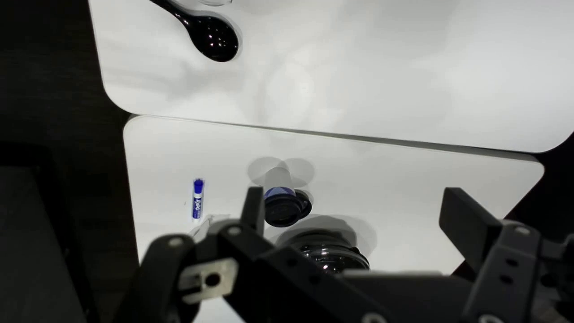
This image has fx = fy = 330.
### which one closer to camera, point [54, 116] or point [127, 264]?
point [54, 116]

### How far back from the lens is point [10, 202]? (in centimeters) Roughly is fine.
127 cm

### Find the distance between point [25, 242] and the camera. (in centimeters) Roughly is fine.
137 cm

